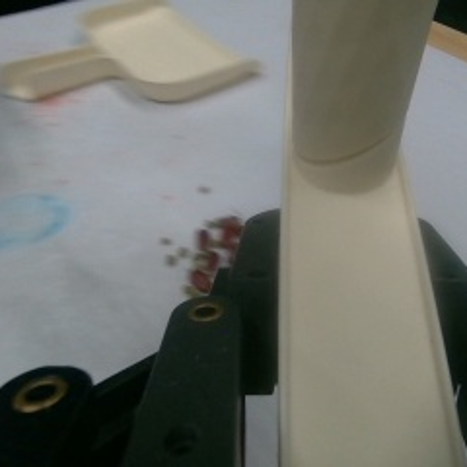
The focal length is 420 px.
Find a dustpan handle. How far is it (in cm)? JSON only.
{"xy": [37, 76], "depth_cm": 32.2}
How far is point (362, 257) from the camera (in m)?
0.08
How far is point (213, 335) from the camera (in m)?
0.07
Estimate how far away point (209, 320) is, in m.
0.07
